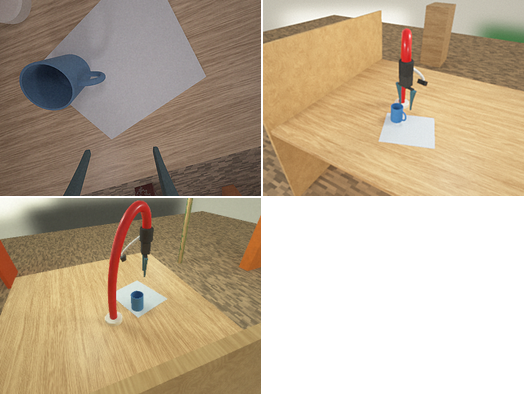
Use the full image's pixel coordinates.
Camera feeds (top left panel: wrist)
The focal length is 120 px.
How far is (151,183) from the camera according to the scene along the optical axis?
147.4 centimetres

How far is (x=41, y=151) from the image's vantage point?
33.5 centimetres

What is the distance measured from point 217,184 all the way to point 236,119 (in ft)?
6.090

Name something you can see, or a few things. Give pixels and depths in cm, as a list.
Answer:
- mug (55, 83): 22.7 cm

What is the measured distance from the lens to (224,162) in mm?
1378

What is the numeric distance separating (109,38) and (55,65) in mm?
113

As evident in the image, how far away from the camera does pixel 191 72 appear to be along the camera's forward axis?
25.7 cm

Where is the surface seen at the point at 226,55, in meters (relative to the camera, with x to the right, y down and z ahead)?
(0.198, -0.088, 0.248)

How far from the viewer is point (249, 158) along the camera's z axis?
136.7 centimetres

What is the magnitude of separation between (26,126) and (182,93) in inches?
15.28

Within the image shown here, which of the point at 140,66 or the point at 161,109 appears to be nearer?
the point at 140,66

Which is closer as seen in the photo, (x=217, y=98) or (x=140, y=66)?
(x=140, y=66)

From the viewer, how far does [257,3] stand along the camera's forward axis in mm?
212

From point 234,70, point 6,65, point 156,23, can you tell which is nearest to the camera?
point 156,23

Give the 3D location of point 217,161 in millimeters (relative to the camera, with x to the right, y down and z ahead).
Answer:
(990, 721, 1365)

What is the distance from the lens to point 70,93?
0.225 metres

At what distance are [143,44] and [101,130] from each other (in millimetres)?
227

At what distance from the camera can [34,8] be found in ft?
0.653
